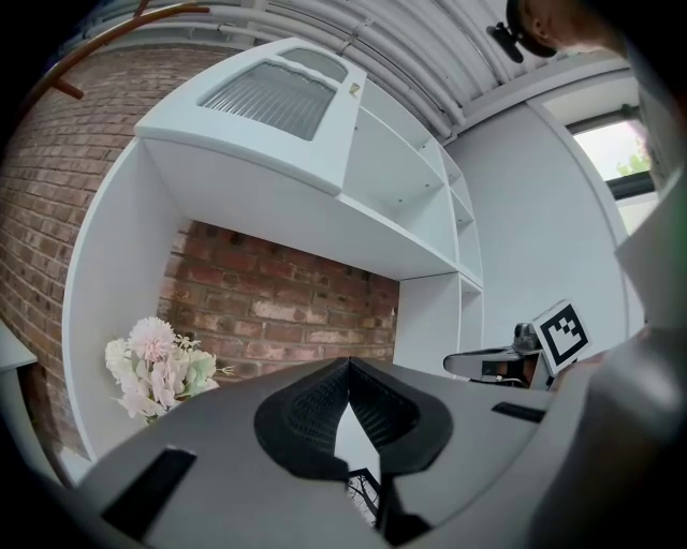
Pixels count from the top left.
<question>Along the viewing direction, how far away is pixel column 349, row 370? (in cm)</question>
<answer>About 10.1 centimeters from the camera.</answer>
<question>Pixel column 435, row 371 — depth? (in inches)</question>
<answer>That's 15.2 inches.</answer>
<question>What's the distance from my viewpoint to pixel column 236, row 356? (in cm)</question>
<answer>Roughly 35.4 centimeters.</answer>
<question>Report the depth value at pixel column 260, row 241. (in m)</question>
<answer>Around 0.427 meters.</answer>
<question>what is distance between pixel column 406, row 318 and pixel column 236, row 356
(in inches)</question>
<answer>About 20.6 inches.</answer>
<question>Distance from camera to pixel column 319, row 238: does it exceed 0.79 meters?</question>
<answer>no</answer>
